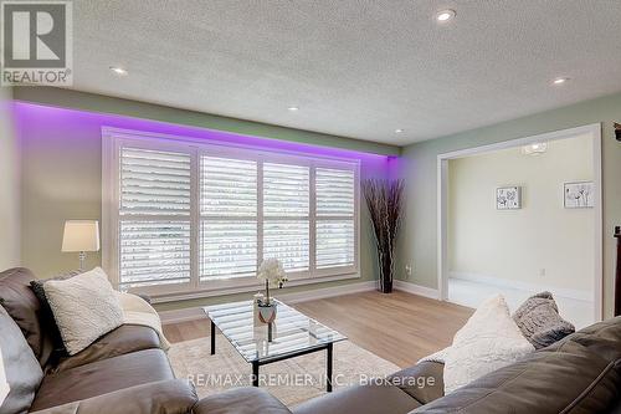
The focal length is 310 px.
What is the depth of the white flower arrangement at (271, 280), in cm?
245.9
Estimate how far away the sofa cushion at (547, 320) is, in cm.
128.6
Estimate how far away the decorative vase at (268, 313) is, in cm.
242.0
